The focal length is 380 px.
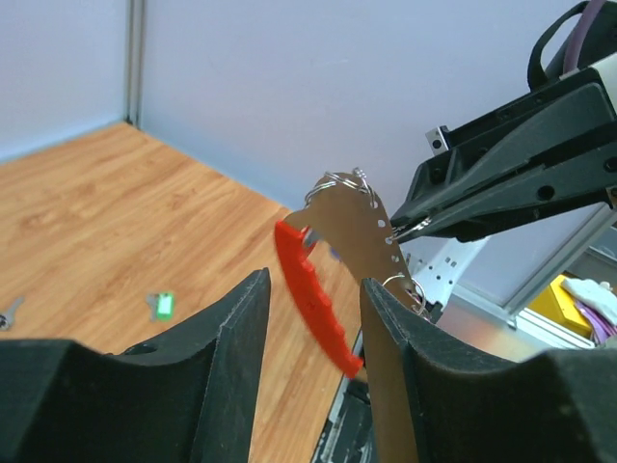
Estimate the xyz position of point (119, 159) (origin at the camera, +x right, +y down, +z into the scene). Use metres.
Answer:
(-0.415, -0.160, 0.794)

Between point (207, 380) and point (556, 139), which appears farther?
point (556, 139)

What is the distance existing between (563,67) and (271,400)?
487mm

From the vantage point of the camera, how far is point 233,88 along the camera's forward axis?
2.718 feet

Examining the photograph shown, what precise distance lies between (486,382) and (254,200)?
0.823 metres

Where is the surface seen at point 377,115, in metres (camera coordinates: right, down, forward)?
(0.126, -0.239, 0.750)

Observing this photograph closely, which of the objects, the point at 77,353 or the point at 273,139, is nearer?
the point at 77,353

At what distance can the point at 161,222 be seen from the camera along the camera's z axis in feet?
2.294

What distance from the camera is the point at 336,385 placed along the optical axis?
1.858 feet

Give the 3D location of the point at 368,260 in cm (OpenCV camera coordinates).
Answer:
(2.8, 1.3, 19.4)

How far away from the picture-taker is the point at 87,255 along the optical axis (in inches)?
23.28

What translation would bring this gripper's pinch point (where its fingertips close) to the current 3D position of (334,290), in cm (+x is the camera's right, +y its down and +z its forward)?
(3.8, 8.7, 56.6)

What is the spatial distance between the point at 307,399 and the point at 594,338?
1000 mm

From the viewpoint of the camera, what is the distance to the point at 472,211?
7.48 inches

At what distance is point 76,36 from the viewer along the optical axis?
717 mm

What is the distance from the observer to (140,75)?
2.922ft

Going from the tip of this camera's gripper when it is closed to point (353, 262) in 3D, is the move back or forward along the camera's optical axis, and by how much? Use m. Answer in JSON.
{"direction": "forward", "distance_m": 0.047}

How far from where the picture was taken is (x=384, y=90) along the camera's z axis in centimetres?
72.3

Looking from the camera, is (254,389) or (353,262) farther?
(353,262)

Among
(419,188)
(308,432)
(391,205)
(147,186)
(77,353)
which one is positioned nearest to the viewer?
(77,353)

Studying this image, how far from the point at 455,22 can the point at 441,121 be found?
0.165m

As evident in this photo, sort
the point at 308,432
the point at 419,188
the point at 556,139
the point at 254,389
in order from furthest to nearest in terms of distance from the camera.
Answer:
the point at 308,432, the point at 419,188, the point at 556,139, the point at 254,389

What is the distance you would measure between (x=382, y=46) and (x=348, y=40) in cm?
6.5

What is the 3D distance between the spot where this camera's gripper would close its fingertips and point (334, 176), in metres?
0.059

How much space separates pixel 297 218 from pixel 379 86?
61.3cm

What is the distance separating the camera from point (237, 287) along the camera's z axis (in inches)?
4.85

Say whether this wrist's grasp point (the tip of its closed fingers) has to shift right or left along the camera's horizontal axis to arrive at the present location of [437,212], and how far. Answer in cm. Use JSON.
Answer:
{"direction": "right", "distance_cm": 6.2}
